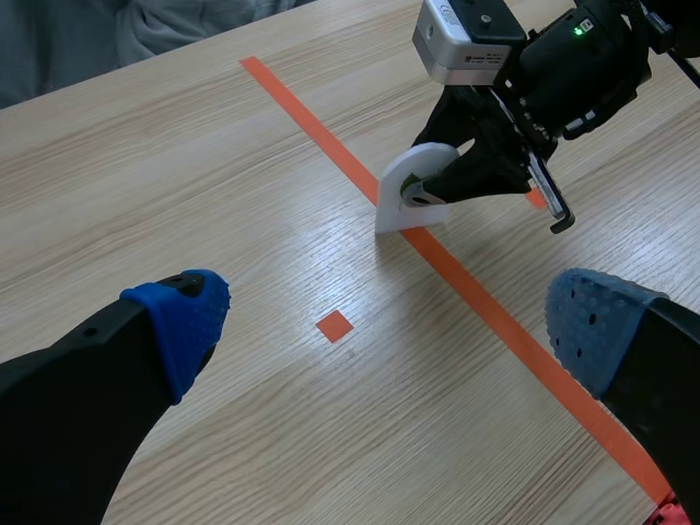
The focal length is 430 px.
Straight-line distance, pixel (547, 493) to the plate at (392, 210): 8.6in.
From the lens, pixel (583, 221) is about 14.2in away.
Along the camera's viewing axis, pixel (129, 317) is 3.2in out.
The nearer to the camera, of pixel (568, 345) and the plate at (392, 210), is pixel (568, 345).
Going straight from pixel (295, 383) to pixel (23, 258) covers 9.7in.
Pixel (523, 71) is at a depth of 9.6in.
Pixel (23, 258) has a depth from the camera of 13.4in.
A straight line from pixel (583, 221) to pixel (568, 345) would be 11.8in long.
